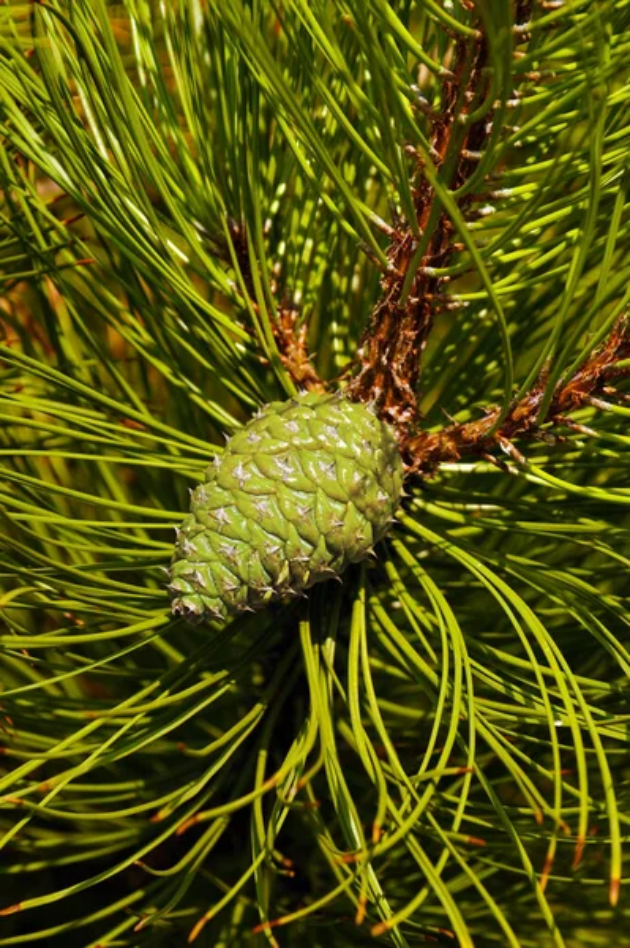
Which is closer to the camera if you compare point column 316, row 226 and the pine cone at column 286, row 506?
pine cone at column 286, row 506

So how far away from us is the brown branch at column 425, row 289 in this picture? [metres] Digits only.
0.515

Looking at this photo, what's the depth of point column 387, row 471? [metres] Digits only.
0.514

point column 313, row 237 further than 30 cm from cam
yes

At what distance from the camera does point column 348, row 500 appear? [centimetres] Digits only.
49.9

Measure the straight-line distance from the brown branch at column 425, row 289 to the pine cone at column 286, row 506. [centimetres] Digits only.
7.9

